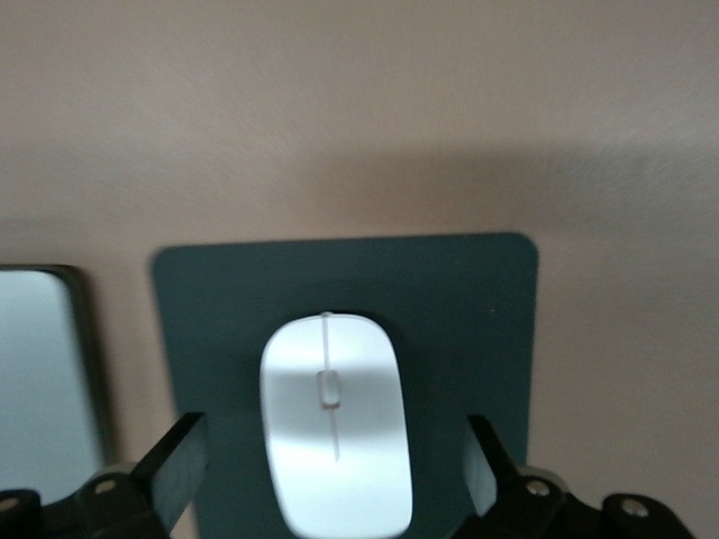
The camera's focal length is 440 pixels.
> For the mouse at (330,386), give the up-or-down offset from the gripper's boresight in the wrist image.
Up by 17 millimeters
> If I'm looking through this camera, how far away is the mouse at (330,386)?
a) 172 millimeters
b) 108 millimeters
a)
